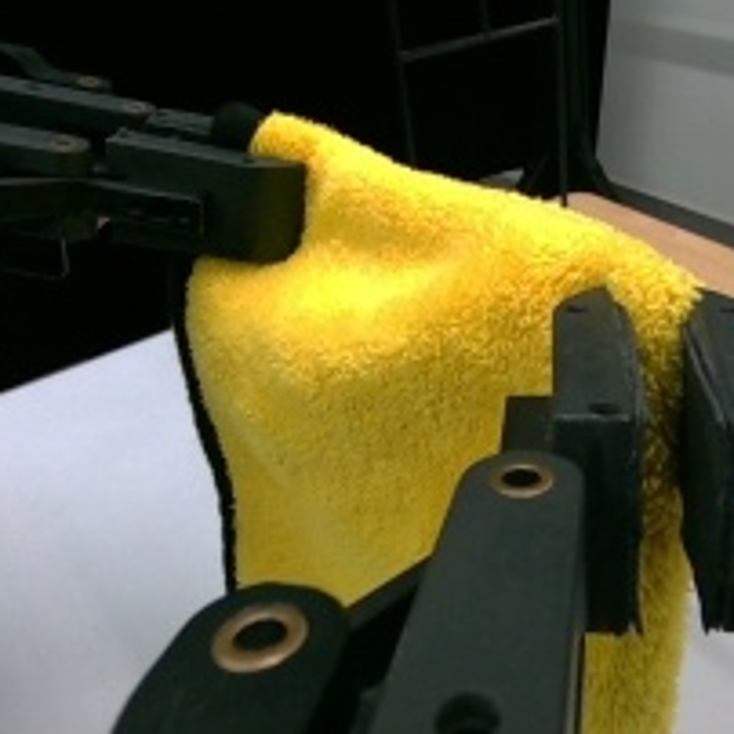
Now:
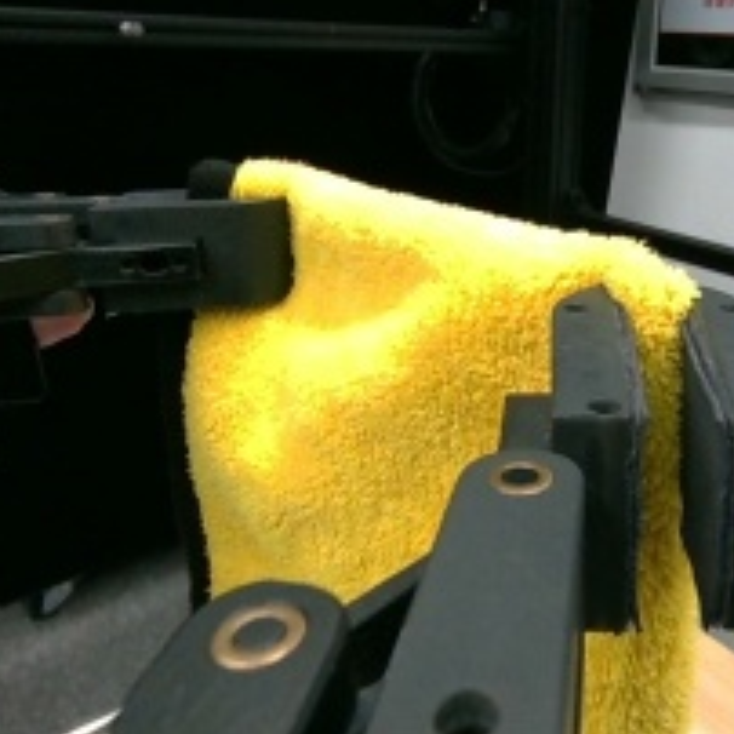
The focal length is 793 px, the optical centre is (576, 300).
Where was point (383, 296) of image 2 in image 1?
moved
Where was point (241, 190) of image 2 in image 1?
moved
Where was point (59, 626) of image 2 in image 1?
hidden
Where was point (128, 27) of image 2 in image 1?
out of view
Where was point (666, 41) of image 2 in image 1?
out of view
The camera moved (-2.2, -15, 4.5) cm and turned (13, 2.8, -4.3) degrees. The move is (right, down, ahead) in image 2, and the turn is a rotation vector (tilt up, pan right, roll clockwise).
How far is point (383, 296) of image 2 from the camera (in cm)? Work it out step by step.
In image 1: it moved, so can't triangulate
Depth ≈ 16.1 cm
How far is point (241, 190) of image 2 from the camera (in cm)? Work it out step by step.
In image 1: it moved, so can't triangulate
Depth ≈ 18.4 cm
